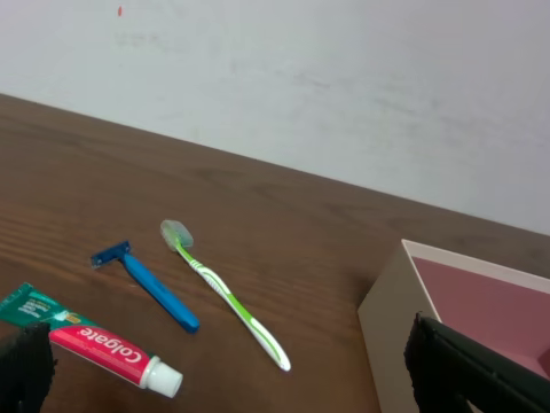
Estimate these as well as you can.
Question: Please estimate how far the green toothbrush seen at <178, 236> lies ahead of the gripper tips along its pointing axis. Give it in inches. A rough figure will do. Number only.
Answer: 10

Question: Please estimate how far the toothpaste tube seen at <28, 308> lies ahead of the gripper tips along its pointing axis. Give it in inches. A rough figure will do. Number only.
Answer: 6

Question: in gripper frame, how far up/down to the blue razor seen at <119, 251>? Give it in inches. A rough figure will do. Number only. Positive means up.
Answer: -5

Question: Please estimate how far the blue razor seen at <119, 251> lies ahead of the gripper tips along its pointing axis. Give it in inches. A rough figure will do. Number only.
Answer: 9

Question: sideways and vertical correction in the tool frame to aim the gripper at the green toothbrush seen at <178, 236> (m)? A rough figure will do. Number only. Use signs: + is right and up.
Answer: -0.05, -0.12

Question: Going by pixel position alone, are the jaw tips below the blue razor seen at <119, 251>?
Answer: yes

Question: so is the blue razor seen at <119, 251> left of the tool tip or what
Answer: yes

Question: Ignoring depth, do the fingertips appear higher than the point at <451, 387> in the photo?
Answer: yes

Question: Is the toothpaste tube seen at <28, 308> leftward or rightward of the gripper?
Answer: left

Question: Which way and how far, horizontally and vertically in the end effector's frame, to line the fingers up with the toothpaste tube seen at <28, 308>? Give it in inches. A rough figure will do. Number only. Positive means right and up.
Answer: -6, -5

